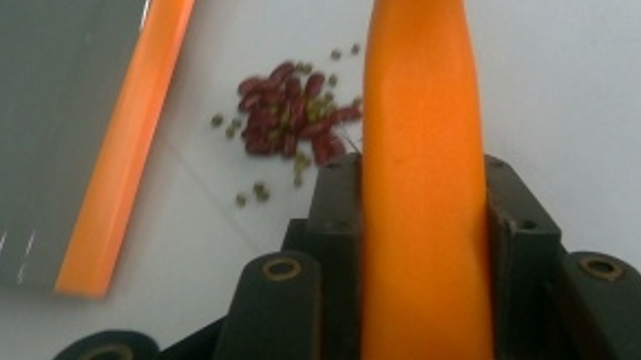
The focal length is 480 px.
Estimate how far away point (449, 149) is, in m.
0.09
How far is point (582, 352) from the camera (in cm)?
6.1
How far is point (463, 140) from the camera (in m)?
0.09
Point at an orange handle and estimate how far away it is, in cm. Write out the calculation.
Location: (425, 261)
Edge pixels: (363, 165), (482, 165)
Size in pixels = 482 - 363 = 119 px
Real size ~ 2.2 cm
Distance = focal length * real size / size in pixels = 480 * 2.2 / 119 = 8.9 cm
